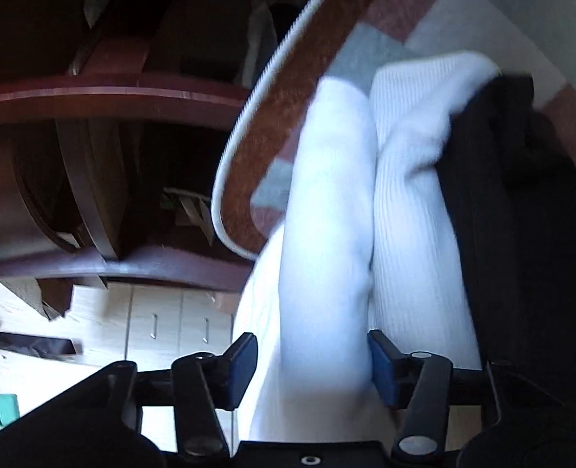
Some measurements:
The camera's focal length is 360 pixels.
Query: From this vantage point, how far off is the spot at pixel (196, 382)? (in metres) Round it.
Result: Approximately 0.08 metres.
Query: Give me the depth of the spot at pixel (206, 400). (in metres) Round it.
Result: The depth is 0.07 metres.
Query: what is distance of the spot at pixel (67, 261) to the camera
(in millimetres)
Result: About 450 millimetres from the camera.
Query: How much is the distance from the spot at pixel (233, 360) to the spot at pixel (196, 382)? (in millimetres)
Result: That's roughly 25 millimetres.
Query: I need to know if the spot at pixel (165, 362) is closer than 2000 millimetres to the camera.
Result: yes
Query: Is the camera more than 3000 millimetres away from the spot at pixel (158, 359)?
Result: no
